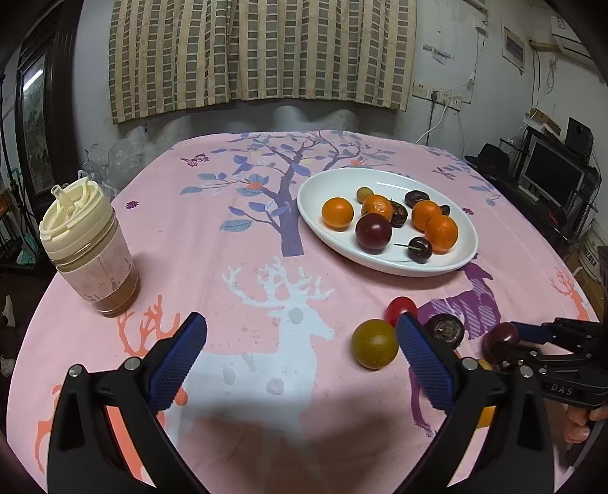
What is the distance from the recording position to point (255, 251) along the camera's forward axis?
25.8cm

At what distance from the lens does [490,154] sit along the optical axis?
873 millimetres

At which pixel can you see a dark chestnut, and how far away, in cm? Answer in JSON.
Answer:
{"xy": [445, 330], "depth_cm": 16.5}

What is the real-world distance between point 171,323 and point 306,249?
0.162 m

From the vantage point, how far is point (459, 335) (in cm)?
15.8

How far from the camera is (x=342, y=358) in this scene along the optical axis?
0.563 ft

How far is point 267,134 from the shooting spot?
60.3 centimetres

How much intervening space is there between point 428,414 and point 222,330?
0.185m

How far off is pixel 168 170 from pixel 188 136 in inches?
28.45

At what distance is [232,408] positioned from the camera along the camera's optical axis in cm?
13.4

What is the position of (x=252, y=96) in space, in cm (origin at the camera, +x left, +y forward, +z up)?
(18.8, 75.9, 60.2)

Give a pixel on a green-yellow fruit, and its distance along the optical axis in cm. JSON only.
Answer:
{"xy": [374, 344], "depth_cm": 15.0}

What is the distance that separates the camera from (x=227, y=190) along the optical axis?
0.357 m

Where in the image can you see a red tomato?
(400,308)

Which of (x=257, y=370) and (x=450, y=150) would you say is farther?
(x=450, y=150)

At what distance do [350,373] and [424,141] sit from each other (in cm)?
128.3

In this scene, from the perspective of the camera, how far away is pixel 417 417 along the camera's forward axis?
12.8 cm

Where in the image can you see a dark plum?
[501,336]

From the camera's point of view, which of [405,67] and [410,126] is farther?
[410,126]

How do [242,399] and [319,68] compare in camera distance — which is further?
[319,68]

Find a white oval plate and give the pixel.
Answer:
(315, 213)

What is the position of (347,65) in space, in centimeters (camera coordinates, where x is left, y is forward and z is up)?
(-20.5, 78.8, 82.3)
